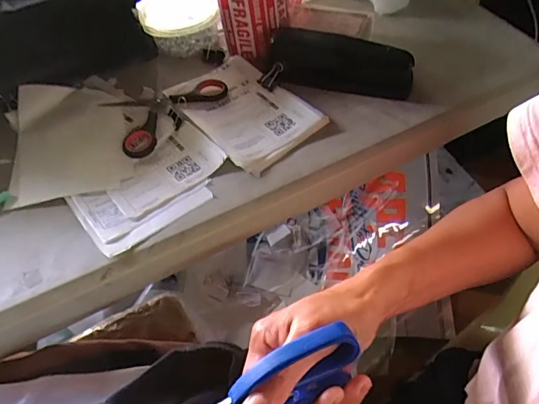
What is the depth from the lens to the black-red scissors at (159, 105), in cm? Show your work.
Edge pixels: (100, 106), (219, 80)
Actual span across the view ≈ 12.7 cm
Apparent span = sqrt((219 - 100)^2 + (106 - 80)^2) = 122 px
Focal length ≈ 430 px
Distance from the camera = focal length * actual span / apparent span = 430 * 12.7 / 122 = 44.8 cm
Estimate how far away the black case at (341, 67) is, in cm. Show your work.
Edge pixels: (268, 52), (413, 74)
Actual span across the view ≈ 15.6 cm
Apparent span = sqrt((413 - 268)^2 + (74 - 52)^2) = 147 px
Distance from the camera = focal length * actual span / apparent span = 430 * 15.6 / 147 = 45.6 cm
